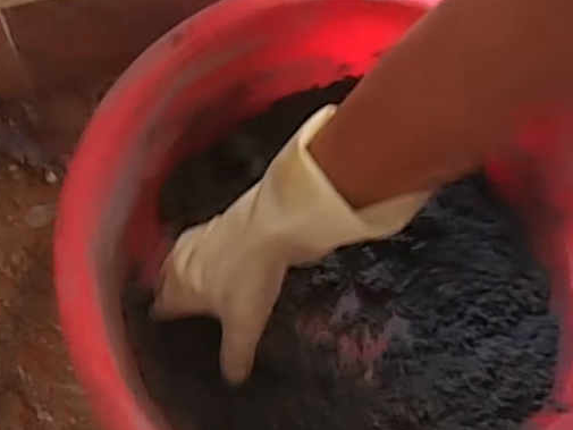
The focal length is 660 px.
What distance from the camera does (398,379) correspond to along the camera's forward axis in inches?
24.23

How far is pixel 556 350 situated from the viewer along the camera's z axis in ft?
1.908

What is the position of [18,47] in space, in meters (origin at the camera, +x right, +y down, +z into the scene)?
(-0.234, -0.146, 0.549)

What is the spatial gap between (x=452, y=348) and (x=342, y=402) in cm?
10.9

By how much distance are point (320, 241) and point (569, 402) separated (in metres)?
0.247

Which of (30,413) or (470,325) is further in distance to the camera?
(470,325)

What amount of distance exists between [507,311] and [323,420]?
18.7cm

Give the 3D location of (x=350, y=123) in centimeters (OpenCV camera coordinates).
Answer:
(3.4, -5.3, 39.8)

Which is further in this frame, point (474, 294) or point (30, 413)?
point (474, 294)

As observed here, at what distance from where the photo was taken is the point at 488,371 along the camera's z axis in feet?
1.905

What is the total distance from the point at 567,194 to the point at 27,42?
47.6 cm

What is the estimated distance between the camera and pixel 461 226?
0.637m

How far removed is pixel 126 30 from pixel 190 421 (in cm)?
34.5

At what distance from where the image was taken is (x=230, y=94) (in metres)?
0.602

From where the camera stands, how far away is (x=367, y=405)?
595 mm

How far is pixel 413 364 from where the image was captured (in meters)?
0.619

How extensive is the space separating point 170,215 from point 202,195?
1.44 inches

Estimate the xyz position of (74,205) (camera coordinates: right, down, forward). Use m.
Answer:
(-0.158, -0.007, 0.469)

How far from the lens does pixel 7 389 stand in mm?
545

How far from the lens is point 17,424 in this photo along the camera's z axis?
535 mm

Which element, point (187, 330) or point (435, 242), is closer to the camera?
point (187, 330)
